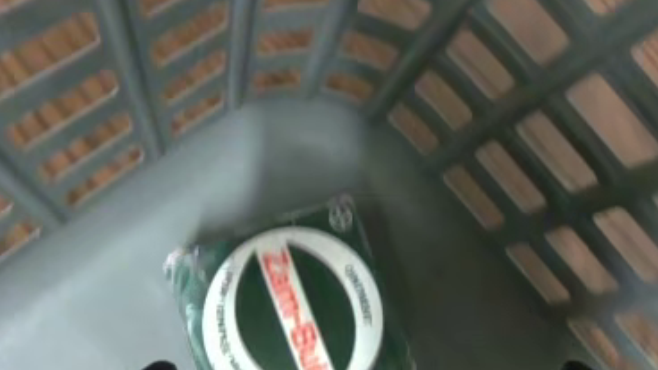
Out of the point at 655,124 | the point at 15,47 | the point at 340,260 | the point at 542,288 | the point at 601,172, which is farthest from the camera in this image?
the point at 542,288

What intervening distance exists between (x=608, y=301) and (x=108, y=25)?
0.170 meters

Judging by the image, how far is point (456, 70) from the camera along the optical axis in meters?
0.171

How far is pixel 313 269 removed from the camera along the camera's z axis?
17.9cm

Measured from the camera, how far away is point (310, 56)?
185 millimetres

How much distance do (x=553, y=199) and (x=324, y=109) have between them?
8.5cm

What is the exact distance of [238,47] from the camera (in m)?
0.165

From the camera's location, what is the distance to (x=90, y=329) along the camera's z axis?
0.184m

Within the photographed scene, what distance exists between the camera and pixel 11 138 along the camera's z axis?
125 millimetres

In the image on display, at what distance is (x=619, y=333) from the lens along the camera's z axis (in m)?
0.194

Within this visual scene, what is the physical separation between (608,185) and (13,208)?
0.157m

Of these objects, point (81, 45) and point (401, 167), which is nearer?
point (81, 45)

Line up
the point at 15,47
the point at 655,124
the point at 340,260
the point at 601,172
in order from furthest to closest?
the point at 340,260 > the point at 601,172 > the point at 655,124 > the point at 15,47

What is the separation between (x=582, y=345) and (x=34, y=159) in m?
0.192

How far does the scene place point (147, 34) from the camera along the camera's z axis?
5.09 inches

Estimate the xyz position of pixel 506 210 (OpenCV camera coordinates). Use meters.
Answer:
(0.062, 0.009, 0.198)

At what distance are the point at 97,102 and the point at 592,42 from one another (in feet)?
0.383

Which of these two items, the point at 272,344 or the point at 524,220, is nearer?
the point at 272,344

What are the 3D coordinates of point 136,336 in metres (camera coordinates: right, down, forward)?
(-0.061, 0.048, 0.187)

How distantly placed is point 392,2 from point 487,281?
113mm

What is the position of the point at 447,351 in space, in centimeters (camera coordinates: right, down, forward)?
(4.4, 6.1, 20.9)

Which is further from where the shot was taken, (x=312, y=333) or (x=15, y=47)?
(x=312, y=333)

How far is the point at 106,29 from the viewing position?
117 millimetres
